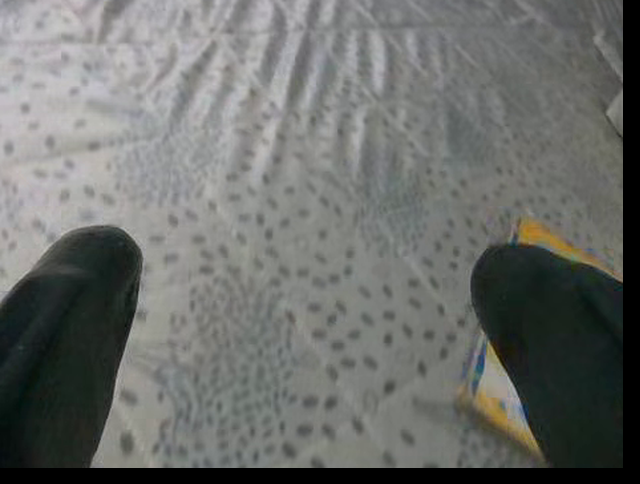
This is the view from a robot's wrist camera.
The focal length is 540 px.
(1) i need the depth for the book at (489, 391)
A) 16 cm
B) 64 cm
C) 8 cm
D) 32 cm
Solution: D
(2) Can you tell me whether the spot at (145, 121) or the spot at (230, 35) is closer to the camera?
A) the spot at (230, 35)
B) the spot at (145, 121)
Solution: B
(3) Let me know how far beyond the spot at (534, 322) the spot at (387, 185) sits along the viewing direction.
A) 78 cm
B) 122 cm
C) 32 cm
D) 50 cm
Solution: C
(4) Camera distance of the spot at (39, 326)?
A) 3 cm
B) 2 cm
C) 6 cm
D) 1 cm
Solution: C
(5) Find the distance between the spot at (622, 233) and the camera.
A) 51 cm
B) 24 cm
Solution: A
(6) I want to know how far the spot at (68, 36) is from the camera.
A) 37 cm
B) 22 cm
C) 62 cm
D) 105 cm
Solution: A
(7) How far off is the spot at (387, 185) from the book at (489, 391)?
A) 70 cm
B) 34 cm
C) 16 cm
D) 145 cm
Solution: C
